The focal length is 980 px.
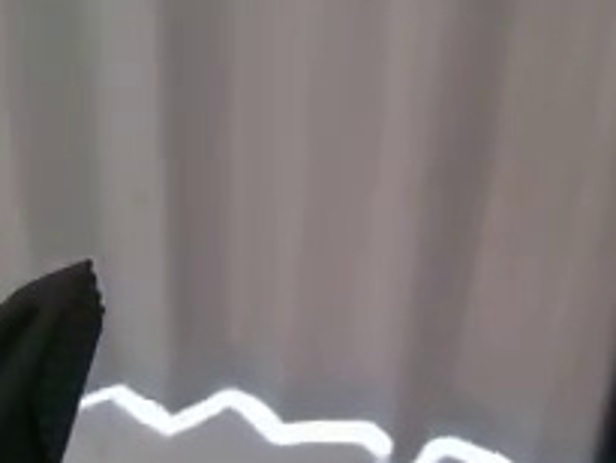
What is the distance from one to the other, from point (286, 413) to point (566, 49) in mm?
706

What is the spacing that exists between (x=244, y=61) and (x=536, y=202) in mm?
428

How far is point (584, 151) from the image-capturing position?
1265 millimetres

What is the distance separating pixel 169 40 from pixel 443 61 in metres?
0.361

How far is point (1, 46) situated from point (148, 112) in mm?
214

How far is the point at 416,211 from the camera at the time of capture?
1.356 metres

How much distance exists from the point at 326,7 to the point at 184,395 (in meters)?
0.665

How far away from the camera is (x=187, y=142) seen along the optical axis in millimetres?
1392

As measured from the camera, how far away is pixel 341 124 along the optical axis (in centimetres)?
133.0

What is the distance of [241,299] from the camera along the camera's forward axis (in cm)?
148.0

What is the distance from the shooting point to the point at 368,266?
140.7 centimetres

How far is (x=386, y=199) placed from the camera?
1.361 m

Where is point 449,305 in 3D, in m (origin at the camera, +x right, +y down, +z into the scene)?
(0.202, 0.108, 1.403)

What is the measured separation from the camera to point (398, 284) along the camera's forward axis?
55.50 inches

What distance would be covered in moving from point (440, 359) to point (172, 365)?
1.393 ft

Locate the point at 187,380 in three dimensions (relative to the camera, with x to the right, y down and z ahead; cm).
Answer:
(-19.1, 23.9, 156.5)

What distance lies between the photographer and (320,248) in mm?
1414

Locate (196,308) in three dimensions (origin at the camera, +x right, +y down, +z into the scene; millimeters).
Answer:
(-168, 119, 1502)
